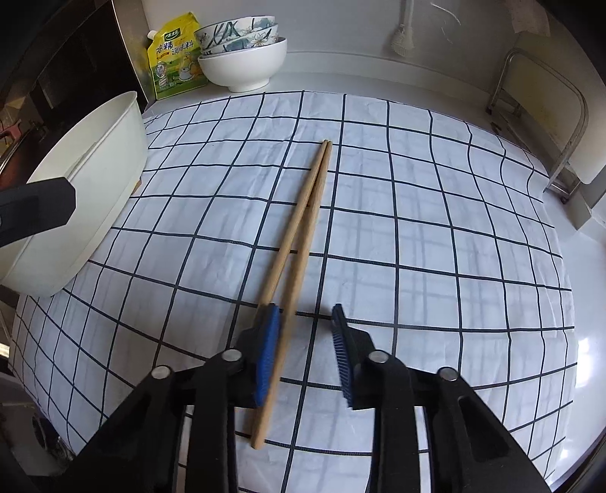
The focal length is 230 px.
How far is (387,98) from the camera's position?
0.26 metres

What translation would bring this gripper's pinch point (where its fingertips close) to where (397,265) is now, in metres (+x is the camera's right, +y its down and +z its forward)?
(0.058, -0.032, 0.011)

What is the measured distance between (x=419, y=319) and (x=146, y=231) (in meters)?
0.21

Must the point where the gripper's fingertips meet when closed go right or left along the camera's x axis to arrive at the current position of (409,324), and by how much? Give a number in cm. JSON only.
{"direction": "right", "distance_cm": 6.1}

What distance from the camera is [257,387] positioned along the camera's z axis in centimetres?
6.7

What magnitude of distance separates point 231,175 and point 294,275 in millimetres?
110

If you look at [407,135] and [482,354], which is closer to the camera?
[482,354]

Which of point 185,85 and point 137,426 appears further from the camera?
point 185,85

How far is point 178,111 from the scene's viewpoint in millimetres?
239

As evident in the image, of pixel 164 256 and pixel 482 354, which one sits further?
pixel 164 256

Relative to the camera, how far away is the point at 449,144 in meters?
0.19

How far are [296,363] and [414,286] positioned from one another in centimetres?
8.5

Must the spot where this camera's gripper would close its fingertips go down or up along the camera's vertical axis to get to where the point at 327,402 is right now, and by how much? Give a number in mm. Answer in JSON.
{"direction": "down", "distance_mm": 39}

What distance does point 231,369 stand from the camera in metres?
0.07

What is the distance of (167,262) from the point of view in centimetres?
14.7

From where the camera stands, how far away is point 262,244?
5.92 inches

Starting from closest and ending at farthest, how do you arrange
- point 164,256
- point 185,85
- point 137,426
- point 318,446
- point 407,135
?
point 137,426 → point 318,446 → point 164,256 → point 407,135 → point 185,85

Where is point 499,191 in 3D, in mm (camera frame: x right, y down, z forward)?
(200, -69, 169)

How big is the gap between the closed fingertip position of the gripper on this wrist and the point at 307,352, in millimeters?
17

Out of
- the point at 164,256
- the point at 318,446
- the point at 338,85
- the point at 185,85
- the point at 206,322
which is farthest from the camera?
the point at 185,85

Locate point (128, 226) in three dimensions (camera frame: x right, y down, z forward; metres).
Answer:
(-0.160, -0.030, 0.166)

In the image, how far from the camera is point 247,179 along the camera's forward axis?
7.03 inches

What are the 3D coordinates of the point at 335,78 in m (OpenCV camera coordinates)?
(0.051, -0.293, 0.293)

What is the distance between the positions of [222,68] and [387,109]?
22.0 centimetres

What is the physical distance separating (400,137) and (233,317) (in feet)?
0.72

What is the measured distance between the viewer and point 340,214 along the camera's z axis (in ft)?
0.52

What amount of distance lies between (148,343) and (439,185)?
255 mm
